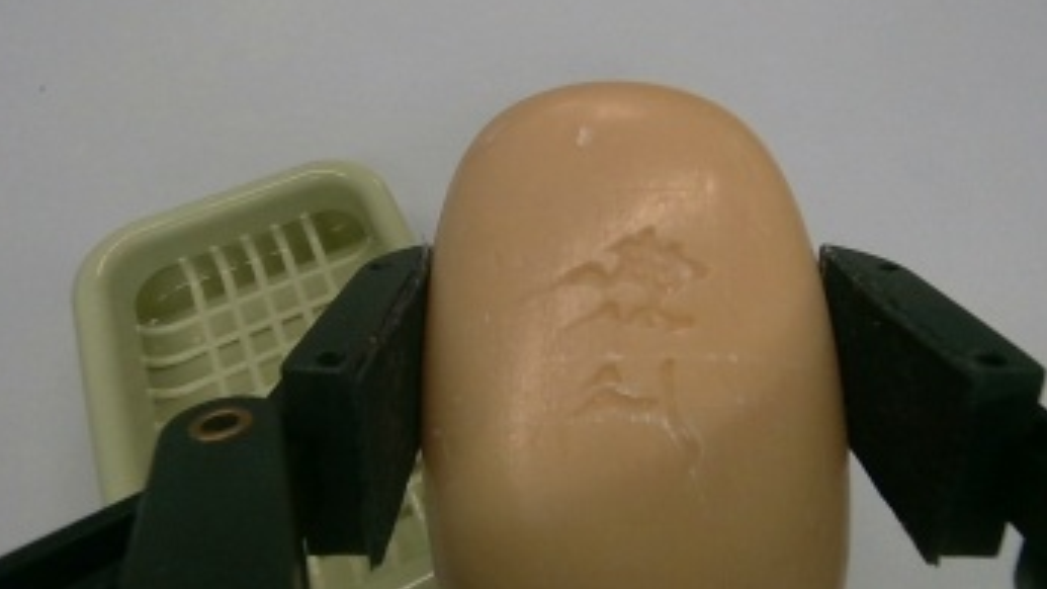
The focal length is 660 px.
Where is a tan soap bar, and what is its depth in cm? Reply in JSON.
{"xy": [632, 429], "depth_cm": 7.4}
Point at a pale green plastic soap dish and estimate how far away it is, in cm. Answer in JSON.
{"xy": [213, 277], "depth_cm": 19.3}
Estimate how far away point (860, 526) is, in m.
0.180
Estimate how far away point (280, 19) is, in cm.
27.2
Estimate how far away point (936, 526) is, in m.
0.071
